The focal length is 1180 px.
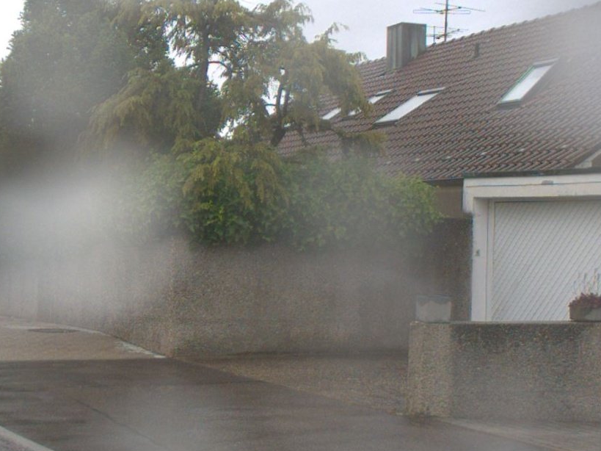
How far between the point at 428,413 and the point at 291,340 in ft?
17.3

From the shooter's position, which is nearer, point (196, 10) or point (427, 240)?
point (196, 10)

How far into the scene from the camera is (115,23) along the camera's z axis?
1665cm

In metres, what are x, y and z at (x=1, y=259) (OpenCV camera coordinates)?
(-5.35, 0.58, 20.84)

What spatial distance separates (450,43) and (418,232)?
15.5 metres

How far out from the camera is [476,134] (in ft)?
70.4

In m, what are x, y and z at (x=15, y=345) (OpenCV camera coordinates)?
(-3.74, 1.50, 15.26)

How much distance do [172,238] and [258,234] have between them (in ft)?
3.69

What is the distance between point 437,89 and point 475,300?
400 inches

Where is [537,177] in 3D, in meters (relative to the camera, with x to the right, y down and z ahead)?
(3.05, -0.60, 15.77)

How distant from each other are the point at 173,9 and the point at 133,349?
4248 millimetres

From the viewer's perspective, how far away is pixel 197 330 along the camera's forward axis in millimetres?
15187

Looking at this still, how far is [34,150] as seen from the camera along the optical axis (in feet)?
57.0

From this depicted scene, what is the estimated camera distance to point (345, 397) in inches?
465

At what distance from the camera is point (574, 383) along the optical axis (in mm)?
11151

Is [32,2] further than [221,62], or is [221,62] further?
[32,2]

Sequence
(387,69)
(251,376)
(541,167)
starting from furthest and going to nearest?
(387,69), (541,167), (251,376)

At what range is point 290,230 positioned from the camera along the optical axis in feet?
51.0

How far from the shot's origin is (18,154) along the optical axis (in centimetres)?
1748

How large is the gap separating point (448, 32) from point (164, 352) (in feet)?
63.2

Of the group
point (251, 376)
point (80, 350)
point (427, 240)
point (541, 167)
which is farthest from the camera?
point (541, 167)

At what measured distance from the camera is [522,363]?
36.0 ft

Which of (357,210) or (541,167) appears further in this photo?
(541,167)
